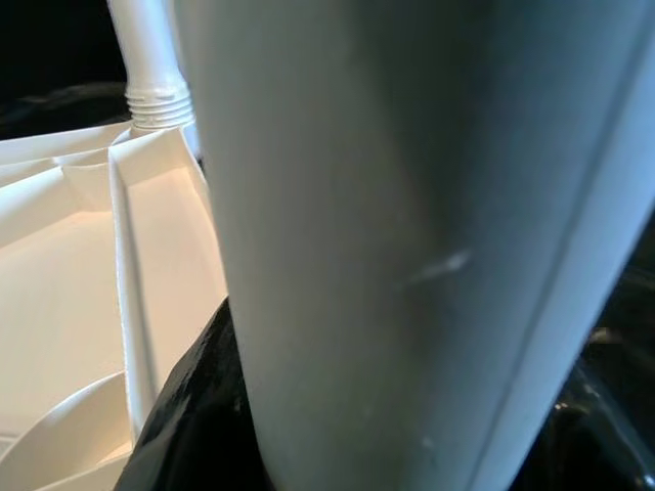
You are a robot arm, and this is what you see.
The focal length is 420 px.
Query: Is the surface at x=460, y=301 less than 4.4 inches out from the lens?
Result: yes
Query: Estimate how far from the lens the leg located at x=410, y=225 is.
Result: ~1.8 inches
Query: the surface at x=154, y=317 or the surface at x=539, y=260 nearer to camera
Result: the surface at x=539, y=260
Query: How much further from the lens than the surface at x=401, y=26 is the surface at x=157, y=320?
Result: ~5.0 inches
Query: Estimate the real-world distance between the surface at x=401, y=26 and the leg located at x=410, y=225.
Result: ~0.8 inches
